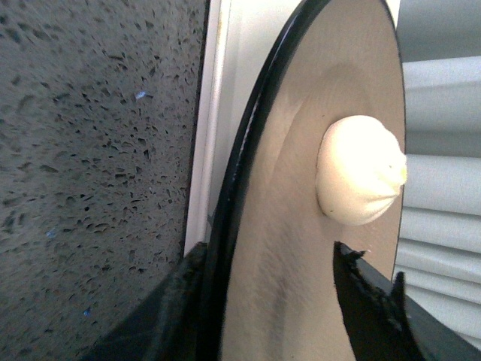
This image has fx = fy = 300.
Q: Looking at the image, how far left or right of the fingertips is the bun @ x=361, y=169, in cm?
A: Right 4.7 centimetres
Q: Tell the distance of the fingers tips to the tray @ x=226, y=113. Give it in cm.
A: Around 5.7 centimetres
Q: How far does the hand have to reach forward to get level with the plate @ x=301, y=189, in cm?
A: Around 4.2 centimetres
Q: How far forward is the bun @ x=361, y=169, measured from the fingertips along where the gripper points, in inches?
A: Around 1.8 inches
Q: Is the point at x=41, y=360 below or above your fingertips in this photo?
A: Below
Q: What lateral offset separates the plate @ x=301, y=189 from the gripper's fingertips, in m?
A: Right 0.020 metres
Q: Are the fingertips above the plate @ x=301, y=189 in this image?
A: No
